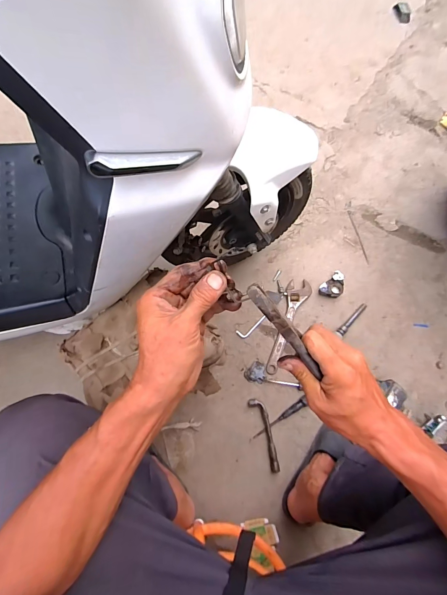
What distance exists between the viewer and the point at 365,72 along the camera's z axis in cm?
122.1

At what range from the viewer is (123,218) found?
314 millimetres

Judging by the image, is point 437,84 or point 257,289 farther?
point 437,84

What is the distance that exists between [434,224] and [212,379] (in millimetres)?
888

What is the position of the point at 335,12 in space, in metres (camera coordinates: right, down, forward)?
(0.479, -1.215, 1.300)

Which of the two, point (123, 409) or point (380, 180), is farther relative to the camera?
point (380, 180)

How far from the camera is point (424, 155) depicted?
109.6cm

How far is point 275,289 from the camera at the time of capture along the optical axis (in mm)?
906

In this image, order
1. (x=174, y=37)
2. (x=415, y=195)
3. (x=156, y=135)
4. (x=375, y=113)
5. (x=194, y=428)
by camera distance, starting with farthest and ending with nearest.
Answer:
1. (x=375, y=113)
2. (x=415, y=195)
3. (x=194, y=428)
4. (x=156, y=135)
5. (x=174, y=37)

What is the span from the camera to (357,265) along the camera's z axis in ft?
3.12

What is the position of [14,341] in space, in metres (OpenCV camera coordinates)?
(-0.553, 0.118, 0.816)

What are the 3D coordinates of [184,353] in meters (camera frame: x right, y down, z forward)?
(-0.035, 0.050, 0.273)

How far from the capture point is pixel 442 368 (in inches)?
33.31

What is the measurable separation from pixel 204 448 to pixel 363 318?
571 mm

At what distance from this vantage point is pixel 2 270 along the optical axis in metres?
0.53

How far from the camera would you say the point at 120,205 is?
0.30m

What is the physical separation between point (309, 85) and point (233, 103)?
1.11m

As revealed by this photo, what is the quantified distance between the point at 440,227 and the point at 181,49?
1.05 meters

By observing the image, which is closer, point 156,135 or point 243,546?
point 156,135

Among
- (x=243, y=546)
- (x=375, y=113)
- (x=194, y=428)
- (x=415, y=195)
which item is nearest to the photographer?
(x=243, y=546)

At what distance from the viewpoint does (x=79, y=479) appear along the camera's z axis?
10.83 inches

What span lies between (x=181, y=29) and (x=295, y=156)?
39.5 centimetres

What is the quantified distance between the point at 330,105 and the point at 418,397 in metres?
1.05
